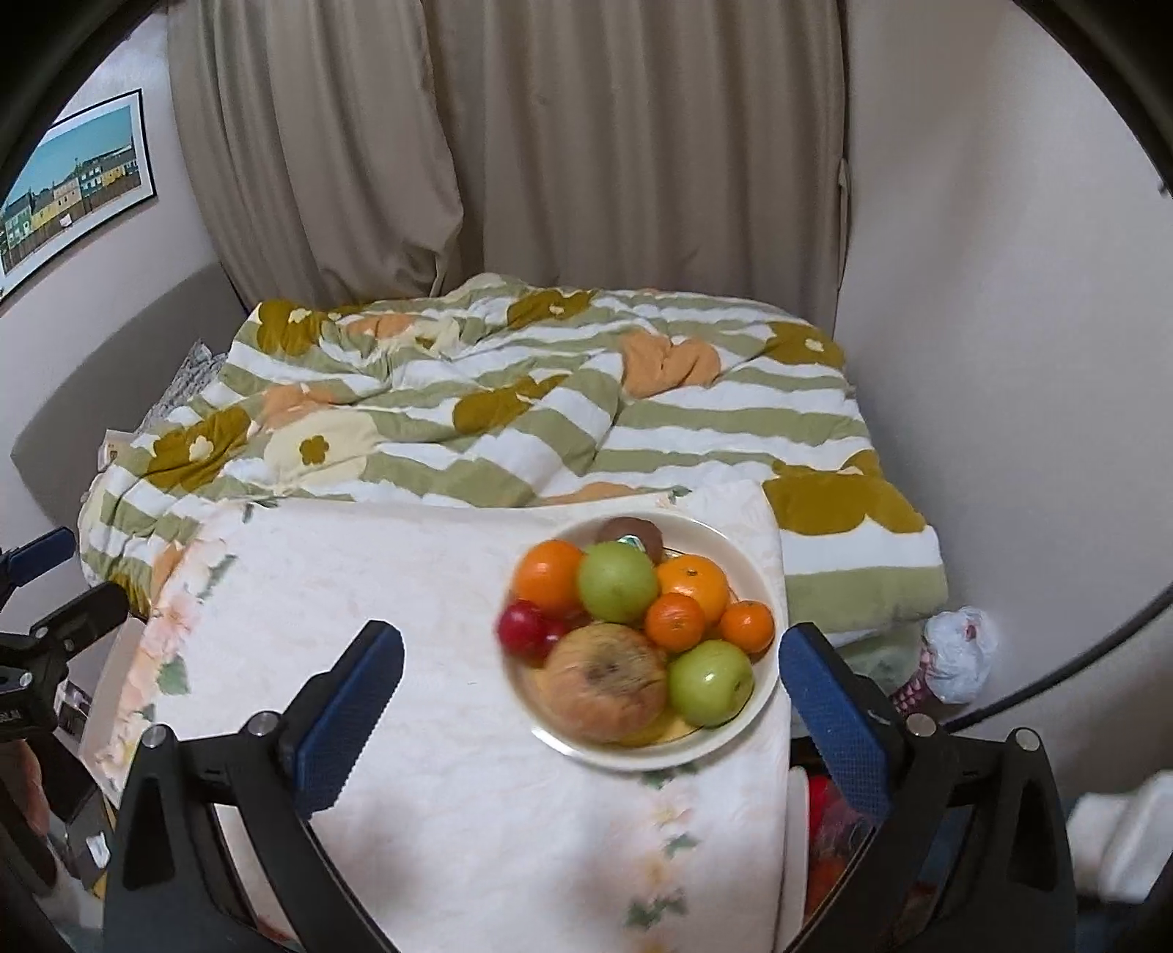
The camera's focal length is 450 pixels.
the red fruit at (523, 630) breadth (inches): 1.3
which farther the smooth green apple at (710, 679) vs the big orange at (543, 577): big orange
